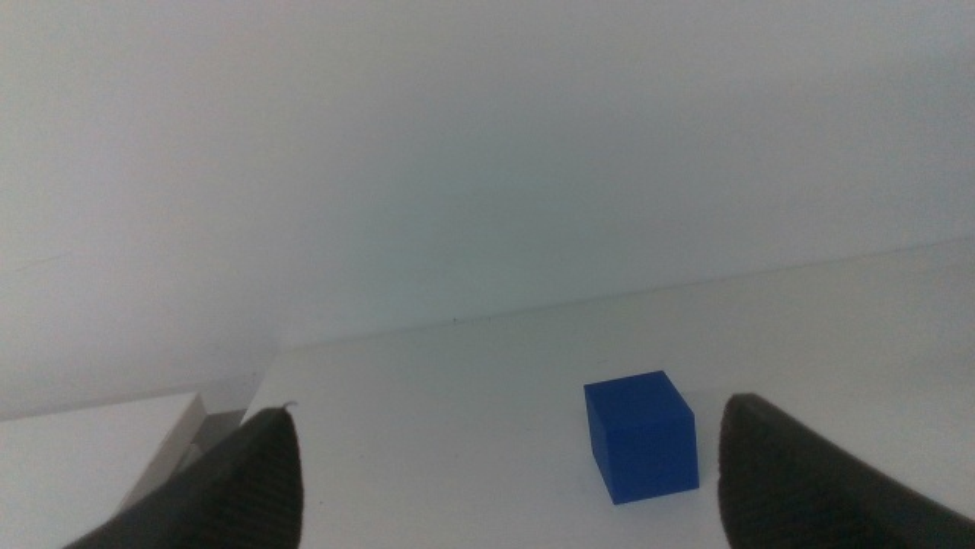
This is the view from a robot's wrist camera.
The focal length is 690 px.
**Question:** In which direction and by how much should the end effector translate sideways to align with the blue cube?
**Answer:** right: 8.1 centimeters

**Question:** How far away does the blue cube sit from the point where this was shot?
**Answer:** about 37.9 centimeters

